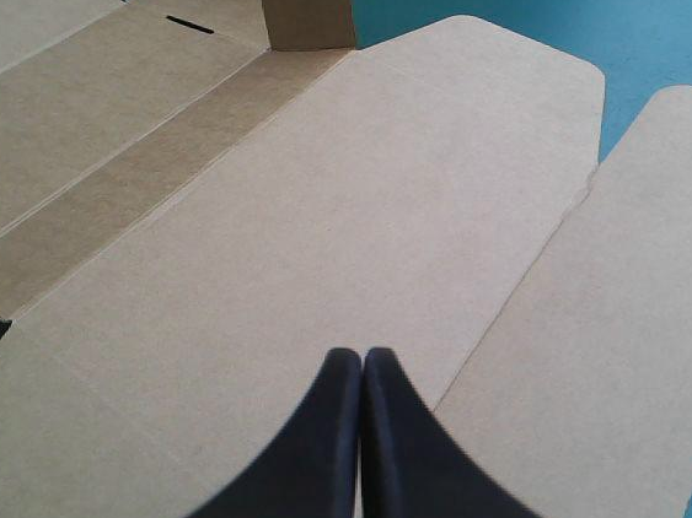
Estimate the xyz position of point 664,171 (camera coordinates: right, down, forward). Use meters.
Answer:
(0.188, -0.052, 0.358)

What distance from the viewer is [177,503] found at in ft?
0.846

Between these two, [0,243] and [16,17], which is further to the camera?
[16,17]

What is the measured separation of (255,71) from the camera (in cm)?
46.8

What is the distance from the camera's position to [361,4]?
20.76 inches

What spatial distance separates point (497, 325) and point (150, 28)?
0.412m

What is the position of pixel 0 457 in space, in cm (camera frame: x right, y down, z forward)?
(-15.3, 8.8, 27.8)

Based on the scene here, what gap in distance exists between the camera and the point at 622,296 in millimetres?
303

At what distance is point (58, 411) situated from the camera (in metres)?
0.290

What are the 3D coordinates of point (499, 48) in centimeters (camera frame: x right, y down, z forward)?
(11.8, -16.2, 46.0)

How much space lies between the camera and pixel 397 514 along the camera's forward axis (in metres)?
0.068

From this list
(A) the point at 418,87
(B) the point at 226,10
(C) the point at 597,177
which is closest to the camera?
(C) the point at 597,177

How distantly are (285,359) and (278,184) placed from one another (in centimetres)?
12.7

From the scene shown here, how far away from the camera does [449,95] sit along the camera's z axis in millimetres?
427

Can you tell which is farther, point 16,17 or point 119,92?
point 16,17

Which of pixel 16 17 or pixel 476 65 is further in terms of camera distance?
pixel 16 17

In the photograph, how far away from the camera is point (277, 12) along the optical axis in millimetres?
460

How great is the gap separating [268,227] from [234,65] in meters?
0.188

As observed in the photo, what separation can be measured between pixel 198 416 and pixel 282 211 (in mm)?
132

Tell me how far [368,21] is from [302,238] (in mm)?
250

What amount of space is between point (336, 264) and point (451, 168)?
102mm

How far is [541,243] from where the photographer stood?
33.0 centimetres

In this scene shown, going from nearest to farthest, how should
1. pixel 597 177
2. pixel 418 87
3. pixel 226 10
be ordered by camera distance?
pixel 597 177
pixel 418 87
pixel 226 10
